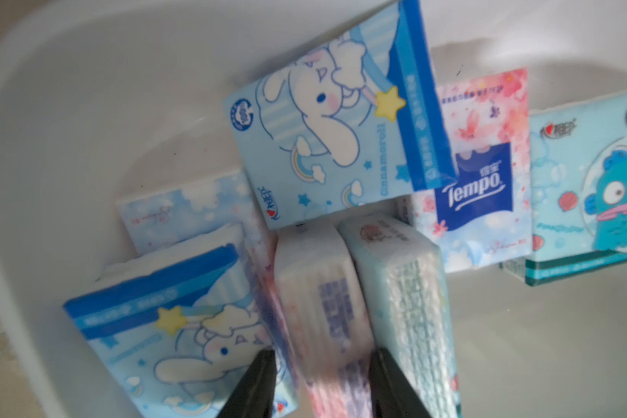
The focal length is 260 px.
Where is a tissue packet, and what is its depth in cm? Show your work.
Position in the image: (337, 124)
Edges: (235, 139), (434, 88)
Size in pixels = √((434 - 235)² + (139 - 88)²) = 205 px
Real size ≈ 7.0 cm
Distance from the camera = focal length · real size / size in pixels = 260 · 7.0 / 205 = 8.9 cm
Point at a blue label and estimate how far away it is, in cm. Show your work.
Position in the image: (479, 195)
Edges: (435, 196), (511, 178)
Size in pixels = √((511 - 435)² + (196 - 178)²) = 78 px
Real size ≈ 3.2 cm
Distance from the camera = focal length · real size / size in pixels = 260 · 3.2 / 78 = 10.7 cm
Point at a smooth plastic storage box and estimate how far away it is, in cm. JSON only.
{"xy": [564, 374], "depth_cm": 12.1}
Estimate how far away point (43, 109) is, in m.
0.07
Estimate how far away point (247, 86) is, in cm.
9.3
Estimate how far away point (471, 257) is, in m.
0.11
